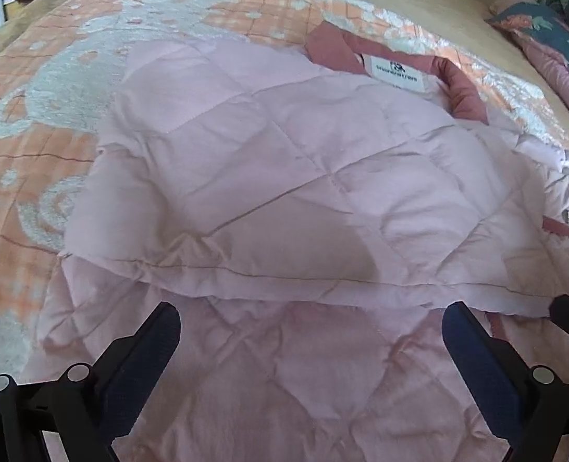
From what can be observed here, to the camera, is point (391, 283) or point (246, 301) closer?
point (391, 283)

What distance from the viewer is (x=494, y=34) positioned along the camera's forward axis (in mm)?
786

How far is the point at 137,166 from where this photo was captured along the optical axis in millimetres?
159

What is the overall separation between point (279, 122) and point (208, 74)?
0.210 feet

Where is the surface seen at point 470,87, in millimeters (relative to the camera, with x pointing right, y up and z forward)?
(237, 185, 333)

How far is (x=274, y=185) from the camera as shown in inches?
6.28

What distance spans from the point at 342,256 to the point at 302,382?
0.068 metres

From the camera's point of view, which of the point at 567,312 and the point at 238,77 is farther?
the point at 238,77

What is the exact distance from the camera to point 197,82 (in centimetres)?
18.6

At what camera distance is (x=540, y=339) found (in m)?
0.189

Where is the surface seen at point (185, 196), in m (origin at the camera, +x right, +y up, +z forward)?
(-0.050, 0.017, 0.155)

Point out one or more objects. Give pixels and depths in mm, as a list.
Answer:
- darker pink collar (459,90): 328 mm
- pale pink quilted jacket (299,178): 163 mm

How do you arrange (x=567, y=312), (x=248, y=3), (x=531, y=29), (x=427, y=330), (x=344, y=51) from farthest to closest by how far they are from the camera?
(x=531, y=29), (x=248, y=3), (x=344, y=51), (x=427, y=330), (x=567, y=312)

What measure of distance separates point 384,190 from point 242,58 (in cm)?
13.6

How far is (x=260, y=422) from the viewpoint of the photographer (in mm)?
134

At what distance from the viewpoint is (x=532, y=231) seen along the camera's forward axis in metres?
0.200

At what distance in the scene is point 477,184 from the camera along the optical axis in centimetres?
18.7

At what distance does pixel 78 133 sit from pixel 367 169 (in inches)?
9.45
